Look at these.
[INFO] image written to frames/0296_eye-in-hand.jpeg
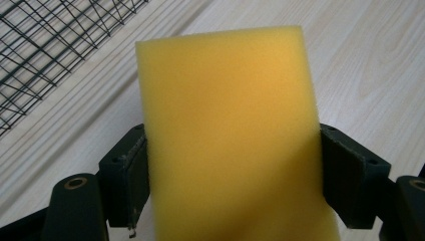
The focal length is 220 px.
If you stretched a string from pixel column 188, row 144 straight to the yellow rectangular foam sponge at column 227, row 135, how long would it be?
0.6 inches

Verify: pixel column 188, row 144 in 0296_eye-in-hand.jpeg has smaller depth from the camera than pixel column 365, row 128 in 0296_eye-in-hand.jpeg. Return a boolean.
true

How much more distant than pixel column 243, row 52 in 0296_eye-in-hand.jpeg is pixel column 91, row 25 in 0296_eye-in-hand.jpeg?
3.5 inches

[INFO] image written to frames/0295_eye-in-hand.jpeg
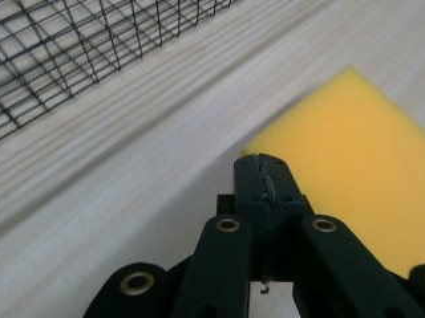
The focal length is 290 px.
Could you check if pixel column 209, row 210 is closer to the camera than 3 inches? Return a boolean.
false

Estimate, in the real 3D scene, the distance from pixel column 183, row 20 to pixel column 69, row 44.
2.6 inches

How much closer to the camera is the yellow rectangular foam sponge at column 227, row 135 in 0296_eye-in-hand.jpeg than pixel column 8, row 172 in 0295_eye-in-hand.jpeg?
2.2 inches

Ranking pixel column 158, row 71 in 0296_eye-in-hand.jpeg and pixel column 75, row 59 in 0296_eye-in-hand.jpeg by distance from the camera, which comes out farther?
pixel column 75, row 59 in 0296_eye-in-hand.jpeg

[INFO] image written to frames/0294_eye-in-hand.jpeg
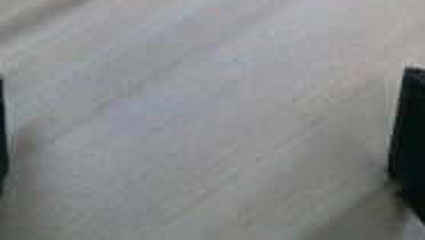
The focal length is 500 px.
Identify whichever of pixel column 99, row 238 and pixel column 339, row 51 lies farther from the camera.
pixel column 339, row 51

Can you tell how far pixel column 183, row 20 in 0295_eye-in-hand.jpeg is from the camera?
6.9 inches

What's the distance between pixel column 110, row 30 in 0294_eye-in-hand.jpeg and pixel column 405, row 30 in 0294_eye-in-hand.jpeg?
2.9 inches

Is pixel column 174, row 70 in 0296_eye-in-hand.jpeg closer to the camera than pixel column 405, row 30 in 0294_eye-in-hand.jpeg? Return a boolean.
true

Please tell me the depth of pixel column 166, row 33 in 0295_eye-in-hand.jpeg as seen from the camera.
6.7 inches

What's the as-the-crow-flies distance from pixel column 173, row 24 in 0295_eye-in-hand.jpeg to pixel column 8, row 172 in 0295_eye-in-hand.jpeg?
4.6 inches

